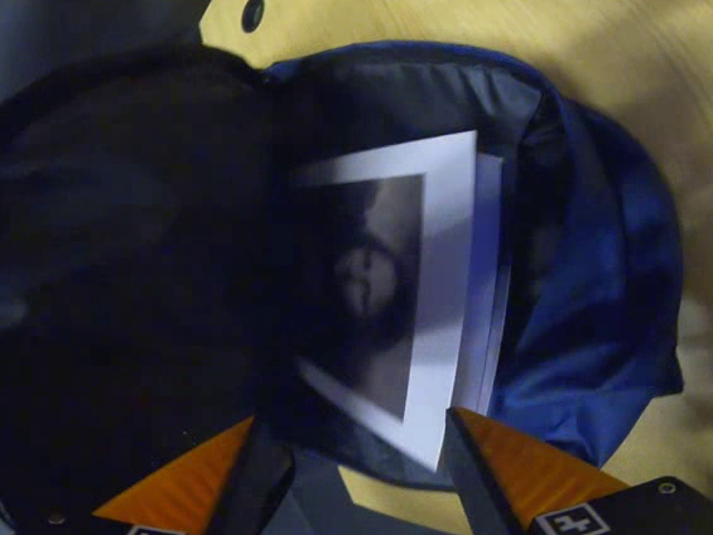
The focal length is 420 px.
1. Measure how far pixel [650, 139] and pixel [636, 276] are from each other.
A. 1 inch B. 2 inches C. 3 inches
C
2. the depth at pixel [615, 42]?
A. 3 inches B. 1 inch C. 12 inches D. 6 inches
D
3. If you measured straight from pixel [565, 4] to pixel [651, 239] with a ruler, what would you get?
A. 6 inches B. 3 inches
A
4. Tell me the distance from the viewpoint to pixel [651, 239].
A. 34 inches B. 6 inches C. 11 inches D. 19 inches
B
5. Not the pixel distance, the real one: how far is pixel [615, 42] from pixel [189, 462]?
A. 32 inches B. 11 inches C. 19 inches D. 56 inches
B
